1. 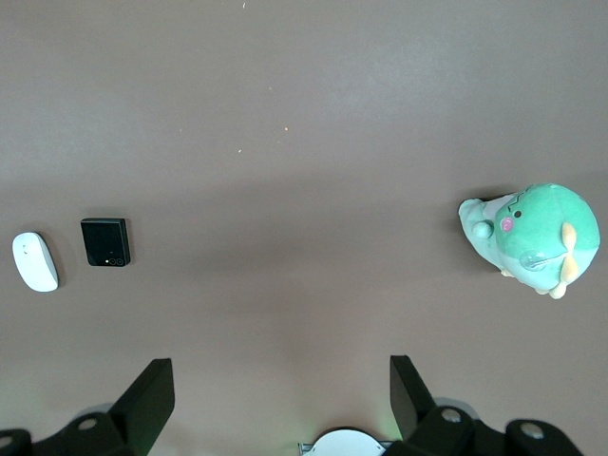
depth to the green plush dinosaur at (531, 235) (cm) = 40.1
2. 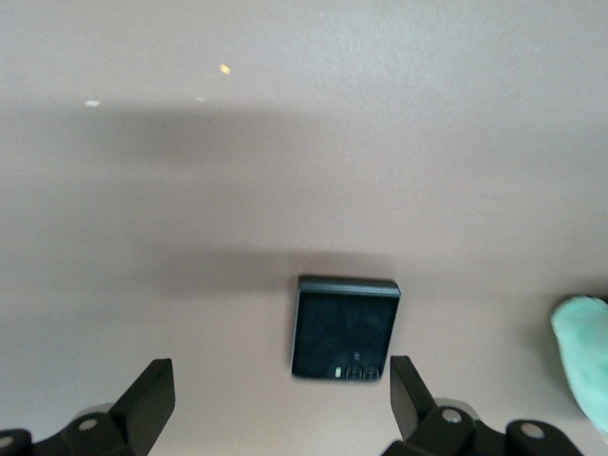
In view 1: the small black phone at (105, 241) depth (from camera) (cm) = 62.8
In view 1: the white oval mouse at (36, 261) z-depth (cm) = 65.3
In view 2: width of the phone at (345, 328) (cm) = 6.9
